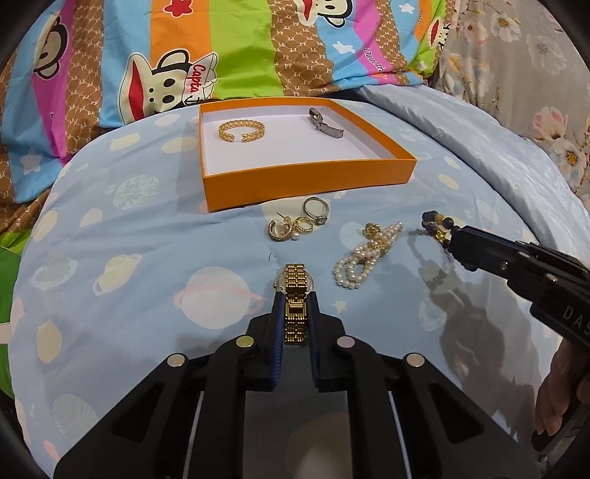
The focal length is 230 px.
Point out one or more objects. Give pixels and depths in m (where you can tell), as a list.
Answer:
- gold cuff bracelet (242, 131)
- gold watch (295, 291): 0.119 m
- orange box (306, 177): 0.173 m

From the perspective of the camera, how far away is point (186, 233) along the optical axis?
0.498 ft

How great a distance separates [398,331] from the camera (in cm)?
12.1

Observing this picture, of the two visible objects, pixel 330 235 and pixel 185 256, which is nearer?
pixel 185 256

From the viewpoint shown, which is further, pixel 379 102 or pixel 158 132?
pixel 379 102

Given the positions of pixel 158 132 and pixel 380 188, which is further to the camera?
pixel 158 132

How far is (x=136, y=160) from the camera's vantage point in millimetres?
209

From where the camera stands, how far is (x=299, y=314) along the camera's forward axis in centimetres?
11.1

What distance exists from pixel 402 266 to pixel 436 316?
46 mm

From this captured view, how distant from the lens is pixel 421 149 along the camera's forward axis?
1.004ft

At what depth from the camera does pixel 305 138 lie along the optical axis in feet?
0.86

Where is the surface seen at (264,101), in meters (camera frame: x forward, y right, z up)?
(0.291, -0.046, 0.206)

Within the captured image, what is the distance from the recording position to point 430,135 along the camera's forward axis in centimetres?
36.3

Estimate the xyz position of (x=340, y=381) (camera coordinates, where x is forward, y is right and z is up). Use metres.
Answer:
(0.063, 0.015, -0.047)

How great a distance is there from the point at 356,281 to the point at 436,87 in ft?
4.11

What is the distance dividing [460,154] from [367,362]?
0.43 meters

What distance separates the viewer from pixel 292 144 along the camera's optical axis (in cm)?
25.0

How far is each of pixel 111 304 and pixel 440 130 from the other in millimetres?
526
